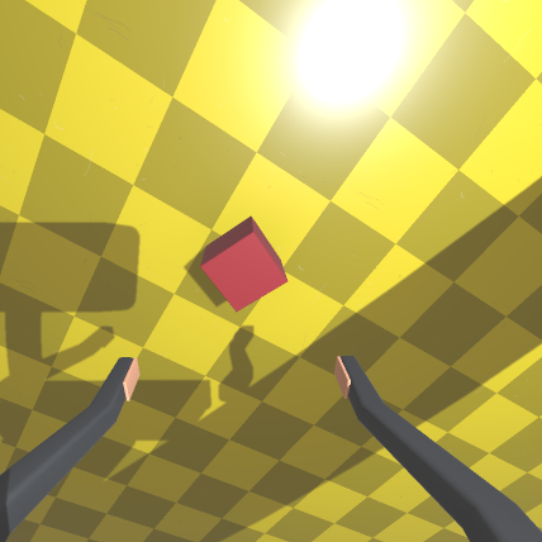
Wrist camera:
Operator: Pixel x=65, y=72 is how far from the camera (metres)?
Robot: 0.163
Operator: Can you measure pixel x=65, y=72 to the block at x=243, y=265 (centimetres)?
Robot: 14.7
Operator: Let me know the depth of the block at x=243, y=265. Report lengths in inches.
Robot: 7.1
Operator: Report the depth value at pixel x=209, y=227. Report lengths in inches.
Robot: 8.1
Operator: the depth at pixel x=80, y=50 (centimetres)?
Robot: 16.0
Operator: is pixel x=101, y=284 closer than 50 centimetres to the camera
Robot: yes
